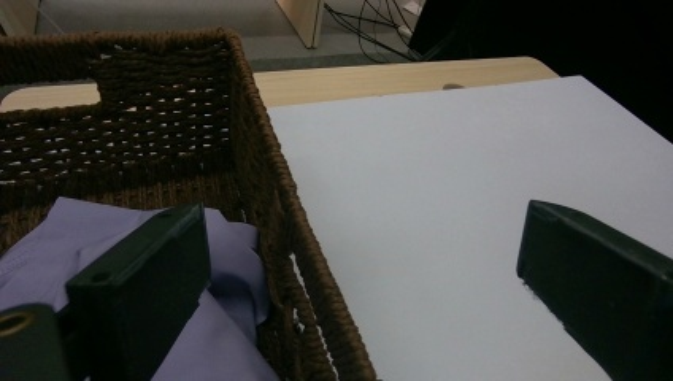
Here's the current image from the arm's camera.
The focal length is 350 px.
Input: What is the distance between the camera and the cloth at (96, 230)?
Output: 240 mm
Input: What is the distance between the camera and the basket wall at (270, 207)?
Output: 193 mm
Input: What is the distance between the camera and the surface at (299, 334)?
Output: 184 mm
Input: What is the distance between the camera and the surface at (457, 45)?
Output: 1446 mm
